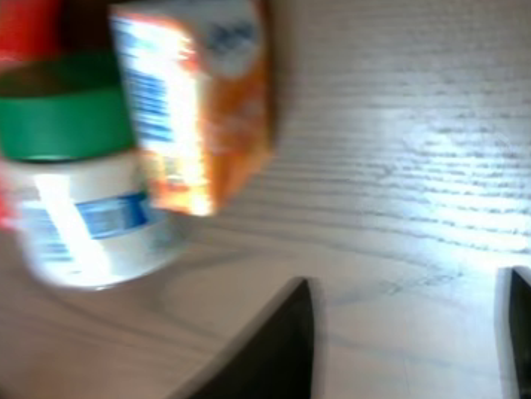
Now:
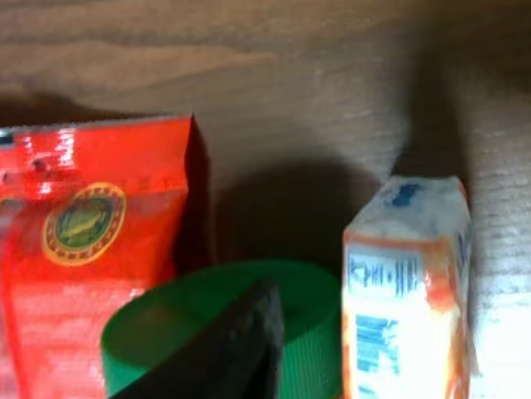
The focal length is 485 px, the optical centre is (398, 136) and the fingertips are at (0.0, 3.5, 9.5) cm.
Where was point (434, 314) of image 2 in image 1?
[185, 75]
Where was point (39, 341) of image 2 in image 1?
out of view
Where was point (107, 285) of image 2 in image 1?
out of view
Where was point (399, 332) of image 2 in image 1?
[163, 85]
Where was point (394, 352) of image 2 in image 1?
[161, 98]
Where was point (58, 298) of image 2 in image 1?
out of view
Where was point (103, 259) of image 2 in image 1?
out of view
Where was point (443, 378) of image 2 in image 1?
[193, 119]
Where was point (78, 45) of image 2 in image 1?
out of view
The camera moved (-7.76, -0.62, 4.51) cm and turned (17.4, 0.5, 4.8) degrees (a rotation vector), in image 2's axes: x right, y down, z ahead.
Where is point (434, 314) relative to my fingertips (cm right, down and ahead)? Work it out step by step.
In image 1: (185, 75)
Lens distortion: small
With the camera's turn undone = (185, 75) rotated by (-17.4, -0.5, -4.8) degrees = (179, 242)
Shift in x = 179 − 434 = -255 px
Pixels from centre = 179 − 398 = -219 px
Depth = (focal length × move right − pixels from centre × move ahead) ÷ shift = (485 × (-7.76) − (-219) × 4.51) ÷ (-255) = (-3763.6 − (-987.69)) ÷ (-255) = -2775.91 ÷ (-255) = 10.9 cm
Right of the camera = (x − centre x) × depth ÷ focal length = (434 − 398) × 10.9 ÷ 485 = 0.8 cm
Down from the camera = (y − centre y) × depth ÷ focal length = (314 − 136) × 10.9 ÷ 485 = 4.0 cm
Offset = (right, down, depth) − fingertips = (0.8, 4.0, 10.9) − (0.0, 3.5, 9.5) = (0.8, 0.5, 1.4) cm
Would closing now pinch that exact spot? maybe
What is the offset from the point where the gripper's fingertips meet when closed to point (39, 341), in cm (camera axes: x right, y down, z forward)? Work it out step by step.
In image 1: out of view, so can't triangulate
Estimated depth ≈ 15.9 cm
Right of the camera ≈ -12.0 cm
Down from the camera ≈ 6.8 cm
Offset = (right, down, depth) − fingertips = (-12.0, 6.8, 15.9) − (0.0, 3.5, 9.5) = (-12.0, 3.3, 6.4) cm
Would closing now pinch that exact spot? no
